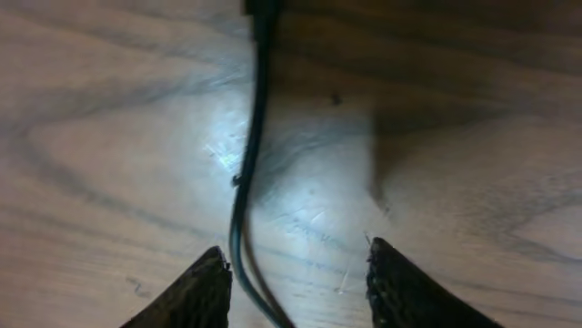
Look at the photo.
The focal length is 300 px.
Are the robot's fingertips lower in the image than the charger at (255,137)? yes
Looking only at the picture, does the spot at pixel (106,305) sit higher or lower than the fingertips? lower
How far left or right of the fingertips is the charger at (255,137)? left by 11 millimeters
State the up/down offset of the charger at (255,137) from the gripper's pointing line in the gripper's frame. up by 36 millimeters
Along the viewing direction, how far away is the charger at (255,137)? 105 millimeters
